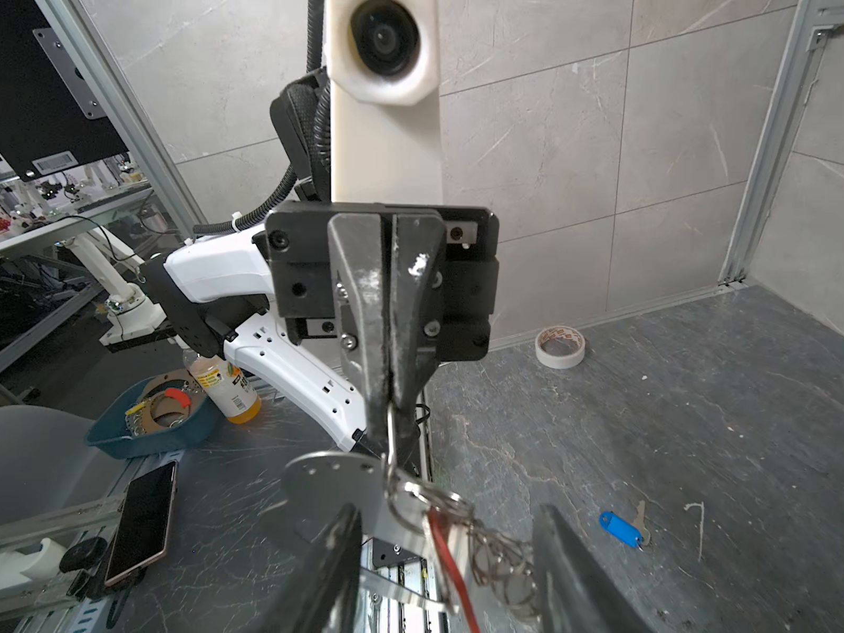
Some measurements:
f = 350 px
Width across the tape roll near (559, 347), please. [inches] Roughly is fine.
=> 4 inches
Which has the larger distance to the camera, the blue key near (621, 529) or the tape roll near (559, 347)?
=> The tape roll
how far the tape roll near (559, 347) from the blue key near (621, 529)
[inches] Roughly is fine.
=> 12 inches
